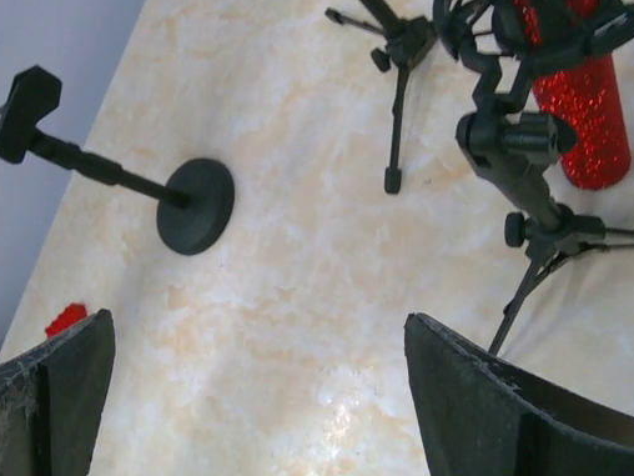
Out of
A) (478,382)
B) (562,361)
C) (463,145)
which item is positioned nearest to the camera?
(478,382)

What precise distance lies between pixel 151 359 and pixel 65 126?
429 mm

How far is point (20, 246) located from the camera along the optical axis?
0.801m

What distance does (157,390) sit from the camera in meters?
0.556

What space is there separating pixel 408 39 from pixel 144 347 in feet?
1.353

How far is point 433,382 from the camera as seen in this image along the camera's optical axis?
125 millimetres

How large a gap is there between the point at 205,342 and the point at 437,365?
441 mm

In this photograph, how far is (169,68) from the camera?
697 millimetres

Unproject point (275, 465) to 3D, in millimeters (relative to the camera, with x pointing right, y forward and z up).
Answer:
(-36, 453, -193)

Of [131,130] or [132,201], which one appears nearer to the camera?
[132,201]

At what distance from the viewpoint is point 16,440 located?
0.280ft

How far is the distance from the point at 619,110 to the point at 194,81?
1.594 feet

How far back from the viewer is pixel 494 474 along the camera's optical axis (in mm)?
92

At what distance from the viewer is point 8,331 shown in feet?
2.528

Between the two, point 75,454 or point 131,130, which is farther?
point 131,130

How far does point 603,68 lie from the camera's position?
0.275 meters

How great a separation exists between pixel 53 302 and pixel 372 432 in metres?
0.514

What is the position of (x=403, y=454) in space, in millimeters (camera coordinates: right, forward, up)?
(62, 394, -157)

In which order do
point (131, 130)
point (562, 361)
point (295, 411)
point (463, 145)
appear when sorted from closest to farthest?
1. point (463, 145)
2. point (562, 361)
3. point (295, 411)
4. point (131, 130)

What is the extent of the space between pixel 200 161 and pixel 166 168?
78mm

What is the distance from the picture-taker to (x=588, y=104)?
0.945 feet

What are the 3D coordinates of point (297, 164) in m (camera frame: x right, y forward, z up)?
(-0.020, 0.525, 0.071)

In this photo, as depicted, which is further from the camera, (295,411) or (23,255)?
(23,255)
